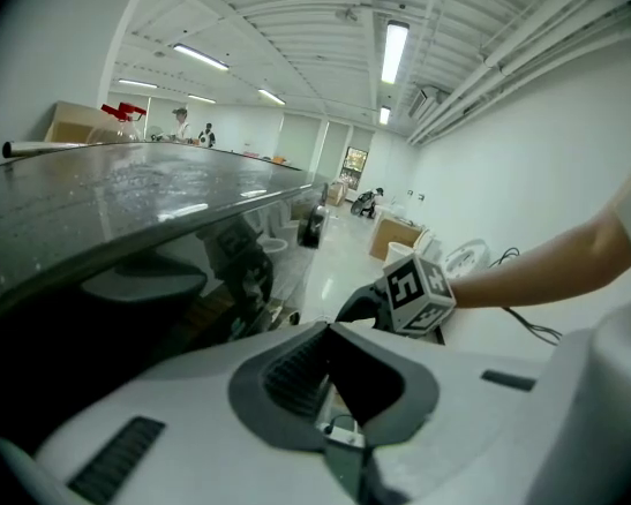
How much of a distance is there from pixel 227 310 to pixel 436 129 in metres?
4.534

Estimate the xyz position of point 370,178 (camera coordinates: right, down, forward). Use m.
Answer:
(1.578, -2.134, 4.541)

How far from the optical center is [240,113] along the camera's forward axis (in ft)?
14.495

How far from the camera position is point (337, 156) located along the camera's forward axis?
4510 millimetres

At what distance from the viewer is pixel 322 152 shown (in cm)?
457.0

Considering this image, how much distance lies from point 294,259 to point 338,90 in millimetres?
4379

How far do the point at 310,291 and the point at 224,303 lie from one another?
1640 mm

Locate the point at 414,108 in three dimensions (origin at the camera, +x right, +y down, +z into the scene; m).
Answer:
(1.820, -2.663, 2.304)

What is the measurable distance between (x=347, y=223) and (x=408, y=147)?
2997 mm

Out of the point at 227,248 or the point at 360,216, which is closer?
the point at 227,248

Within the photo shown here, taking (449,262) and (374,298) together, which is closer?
(374,298)

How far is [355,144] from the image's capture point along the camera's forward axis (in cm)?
431.1

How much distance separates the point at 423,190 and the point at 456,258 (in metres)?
2.504

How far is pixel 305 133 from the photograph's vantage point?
14.492 ft

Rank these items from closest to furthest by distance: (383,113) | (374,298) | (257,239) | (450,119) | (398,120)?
(257,239) → (374,298) → (450,119) → (383,113) → (398,120)

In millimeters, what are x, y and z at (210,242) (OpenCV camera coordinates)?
(-46, -4, 71)

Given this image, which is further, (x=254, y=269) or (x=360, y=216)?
(x=360, y=216)

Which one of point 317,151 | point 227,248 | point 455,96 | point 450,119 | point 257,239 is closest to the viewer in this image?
point 227,248

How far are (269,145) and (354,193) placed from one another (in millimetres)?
2977

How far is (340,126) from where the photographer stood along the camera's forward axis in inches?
164.94

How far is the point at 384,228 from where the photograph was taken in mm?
2410

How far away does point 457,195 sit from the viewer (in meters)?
1.793

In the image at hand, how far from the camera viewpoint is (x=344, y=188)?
4643mm
